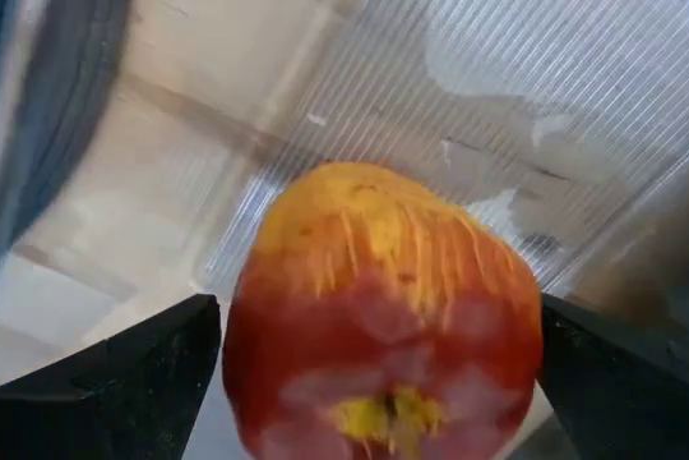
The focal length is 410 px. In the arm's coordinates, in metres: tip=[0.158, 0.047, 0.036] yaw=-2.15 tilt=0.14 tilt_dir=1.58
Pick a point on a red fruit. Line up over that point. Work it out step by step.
Red fruit: at (377, 294)
Where the gripper would land: (375, 302)
Gap right in the image ~ 0.000 m
Gap up in the image ~ 0.020 m
Image right, in the arm's axes = (cos(yaw), sin(yaw)) = (cos(-2.15), sin(-2.15)) = (-0.547, -0.837)
Image up, in the arm's axes = (-sin(yaw), cos(yaw)) = (0.837, -0.547)
Move = gap right * image right + gap up * image up = 0.000 * (-0.547, -0.837) + 0.020 * (0.837, -0.547) = (0.017, -0.011) m
Target = tip + move = (0.158, 0.047) + (0.017, -0.011) = (0.175, 0.036) m
Length of the move = sqrt(0.017**2 + (-0.011)**2) = 0.02025 m
Lined up already (within 0.02 m)? 0.02025 >= 0.02, so no
